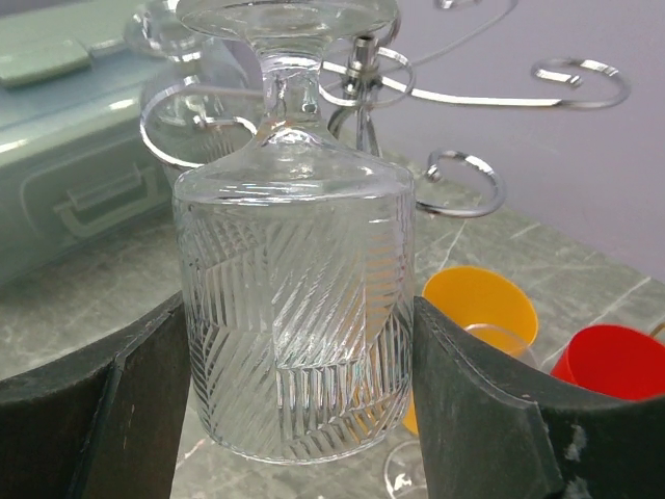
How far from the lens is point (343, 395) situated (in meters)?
0.113

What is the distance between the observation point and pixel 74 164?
0.466 m

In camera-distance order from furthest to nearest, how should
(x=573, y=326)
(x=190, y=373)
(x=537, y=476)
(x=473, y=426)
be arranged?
(x=573, y=326) → (x=190, y=373) → (x=473, y=426) → (x=537, y=476)

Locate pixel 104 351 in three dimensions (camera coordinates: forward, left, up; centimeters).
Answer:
(9.3, 4.8, -2.1)

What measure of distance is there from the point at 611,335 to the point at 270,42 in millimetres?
341

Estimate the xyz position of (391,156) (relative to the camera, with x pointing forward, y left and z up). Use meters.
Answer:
(0.752, -0.097, 0.155)

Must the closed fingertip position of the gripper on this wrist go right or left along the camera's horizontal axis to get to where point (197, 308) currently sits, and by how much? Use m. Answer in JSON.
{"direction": "left", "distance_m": 0.025}

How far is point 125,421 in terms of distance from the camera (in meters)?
0.085

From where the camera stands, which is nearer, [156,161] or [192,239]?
[192,239]

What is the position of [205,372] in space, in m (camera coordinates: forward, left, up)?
(0.117, 0.033, -0.032)

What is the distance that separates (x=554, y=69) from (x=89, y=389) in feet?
2.003

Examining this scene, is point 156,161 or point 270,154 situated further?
point 156,161

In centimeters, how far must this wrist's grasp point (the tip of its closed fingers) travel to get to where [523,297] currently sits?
25.6

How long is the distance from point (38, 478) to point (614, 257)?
0.697 metres

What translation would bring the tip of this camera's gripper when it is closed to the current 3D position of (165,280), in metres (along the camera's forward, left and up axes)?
(0.399, 0.196, -0.019)

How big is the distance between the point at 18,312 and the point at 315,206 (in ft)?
1.793

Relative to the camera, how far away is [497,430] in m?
0.069

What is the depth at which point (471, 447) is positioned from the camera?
0.265 feet

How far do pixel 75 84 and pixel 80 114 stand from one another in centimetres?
3.7

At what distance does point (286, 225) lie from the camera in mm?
100

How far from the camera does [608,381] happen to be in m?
0.350

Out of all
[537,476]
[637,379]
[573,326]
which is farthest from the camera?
[573,326]

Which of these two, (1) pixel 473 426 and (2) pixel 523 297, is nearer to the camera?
(1) pixel 473 426

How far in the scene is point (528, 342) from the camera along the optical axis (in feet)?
1.072

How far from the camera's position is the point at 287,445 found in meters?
0.115

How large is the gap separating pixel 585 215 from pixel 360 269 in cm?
60.8

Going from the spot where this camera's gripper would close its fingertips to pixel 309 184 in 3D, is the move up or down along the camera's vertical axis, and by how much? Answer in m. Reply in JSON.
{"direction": "up", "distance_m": 0.033}
